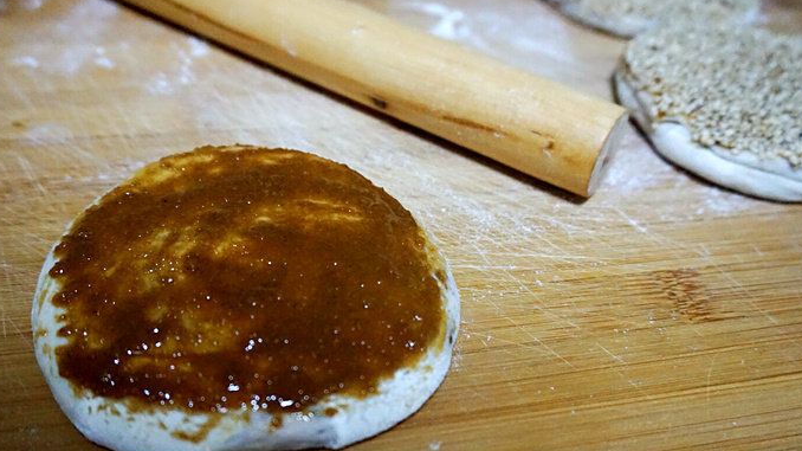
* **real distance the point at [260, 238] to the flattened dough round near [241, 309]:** 2 centimeters.
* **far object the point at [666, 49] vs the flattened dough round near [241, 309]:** The point at [666, 49].
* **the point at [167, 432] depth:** 19 centimeters.
